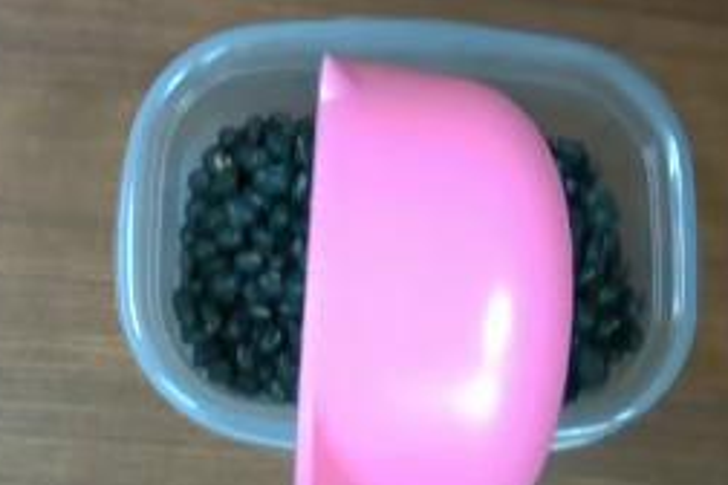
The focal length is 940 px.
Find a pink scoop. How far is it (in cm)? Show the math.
Pixel: (437, 241)
Opposite edges: (307, 307), (569, 324)
Span in pixels = √((569 − 307)² + (324 − 307)²) = 263 px
Actual span ≈ 3.1 cm
Depth = focal length × actual span / span in pixels = 940 × 3.1 / 263 = 11.1 cm
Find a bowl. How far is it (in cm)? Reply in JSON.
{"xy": [247, 73], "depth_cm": 26.7}
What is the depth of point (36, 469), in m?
0.316
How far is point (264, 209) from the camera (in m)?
0.285
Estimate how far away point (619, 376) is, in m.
0.270
